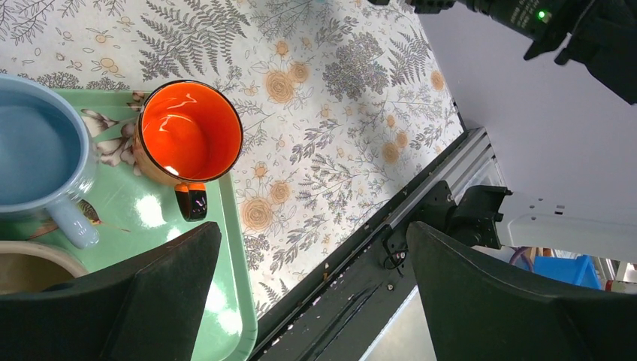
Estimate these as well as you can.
Q1. Pretend the robot grabs the handle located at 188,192 and brings it to the blue mug. Does the gripper carry it left or right in the frame?
A1. left

Q2. Tell me which way the green tray located at 129,203 should move sideways to be centred in the frame.
A2. right

